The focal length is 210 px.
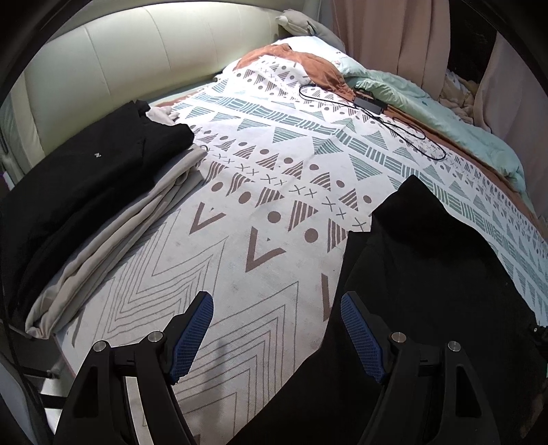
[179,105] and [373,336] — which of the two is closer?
[373,336]

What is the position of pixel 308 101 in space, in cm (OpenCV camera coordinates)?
(9.6, -39.6, 51.4)

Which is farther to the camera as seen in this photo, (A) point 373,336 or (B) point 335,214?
(B) point 335,214

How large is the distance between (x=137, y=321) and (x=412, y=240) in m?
0.283

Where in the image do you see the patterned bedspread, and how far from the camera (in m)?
(240, 212), 0.235 m

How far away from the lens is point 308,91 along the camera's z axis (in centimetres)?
55.1

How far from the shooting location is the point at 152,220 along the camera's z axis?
205mm

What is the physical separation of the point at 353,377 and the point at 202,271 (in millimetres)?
159

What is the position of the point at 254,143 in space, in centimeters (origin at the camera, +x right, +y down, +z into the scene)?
(-3.5, -16.3, 33.9)

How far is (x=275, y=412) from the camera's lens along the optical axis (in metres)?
0.117

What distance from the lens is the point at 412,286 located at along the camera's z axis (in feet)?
0.558

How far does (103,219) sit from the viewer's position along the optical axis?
0.163 m

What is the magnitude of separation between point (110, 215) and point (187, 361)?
0.180 metres

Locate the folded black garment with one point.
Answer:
[86, 178]

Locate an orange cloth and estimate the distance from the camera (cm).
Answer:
[308, 62], 56.6 cm

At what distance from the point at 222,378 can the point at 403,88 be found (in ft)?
4.252

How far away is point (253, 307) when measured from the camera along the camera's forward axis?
0.575ft

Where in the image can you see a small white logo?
[98, 155]

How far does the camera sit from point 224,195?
0.250 meters

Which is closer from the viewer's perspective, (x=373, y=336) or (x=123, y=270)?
(x=373, y=336)

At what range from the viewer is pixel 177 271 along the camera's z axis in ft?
0.618

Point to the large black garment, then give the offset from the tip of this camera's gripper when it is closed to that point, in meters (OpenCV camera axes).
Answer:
(421, 274), offset (0.150, 0.002, 0.046)

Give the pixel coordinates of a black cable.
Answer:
[408,134]
